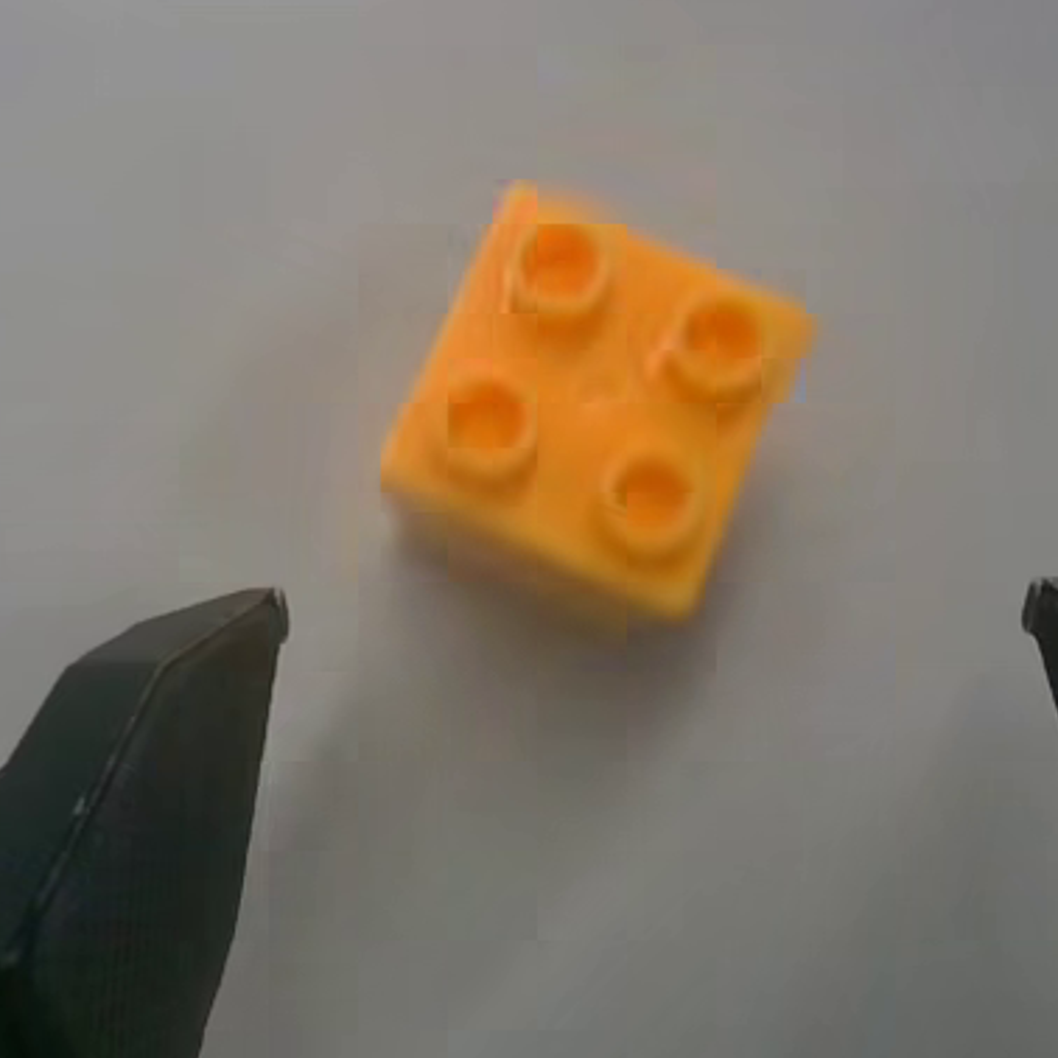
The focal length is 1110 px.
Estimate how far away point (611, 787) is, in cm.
12.4
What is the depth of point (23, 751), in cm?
6.6
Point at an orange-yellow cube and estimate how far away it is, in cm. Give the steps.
Location: (577, 426)
Opposite edges: (523, 564), (663, 243)
Apparent size = sqrt((663 - 523)^2 + (564 - 243)^2) = 350 px
Real size ≈ 3.5 cm
Distance = focal length * real size / apparent size = 1110 * 3.5 / 350 = 11.1 cm
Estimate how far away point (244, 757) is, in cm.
8.9
